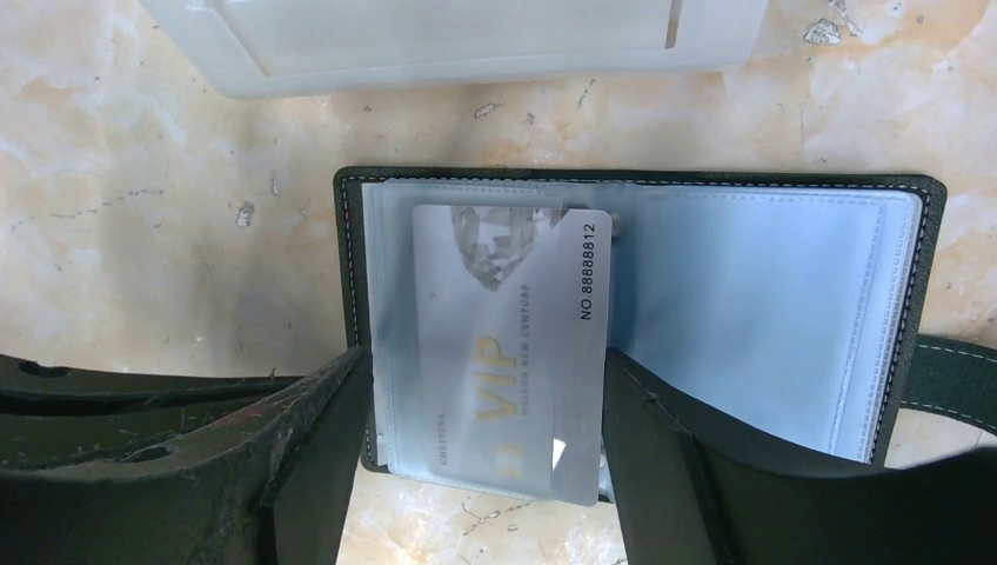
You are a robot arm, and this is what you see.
Input: Determine the left-right offset of the card holder at (770, 265) from the fingertips. Reply in plain English.
Output: Taken left-right from the claw, the card holder at (770, 265) is located 0.074 m right.
Input: Compute the distance along the gripper's forward axis from the finger tips to the card holder at (770, 265). Reply in plain English.
Output: Ignoring sideways offset, the card holder at (770, 265) is ahead of the fingertips along the gripper's axis by 0.008 m.
